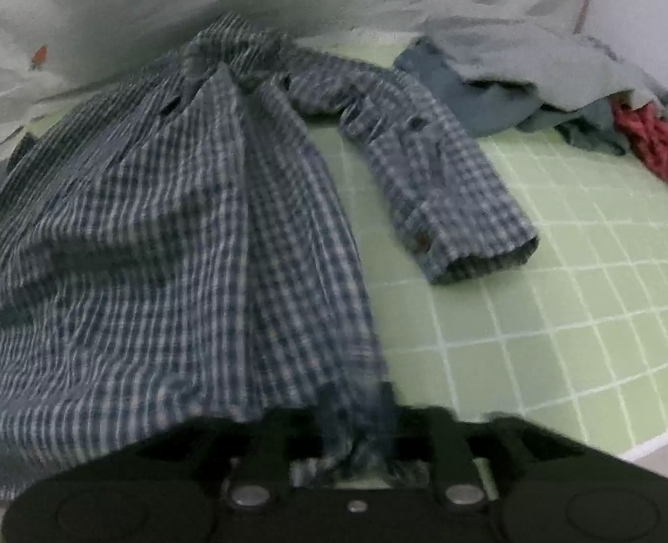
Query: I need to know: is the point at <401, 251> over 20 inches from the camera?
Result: no
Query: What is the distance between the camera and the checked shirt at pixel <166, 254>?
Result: 8.9 inches
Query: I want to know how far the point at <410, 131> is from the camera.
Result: 11.4 inches
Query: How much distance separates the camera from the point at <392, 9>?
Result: 18.3 inches
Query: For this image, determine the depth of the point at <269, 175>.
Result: 10.4 inches
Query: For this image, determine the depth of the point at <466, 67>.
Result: 13.2 inches
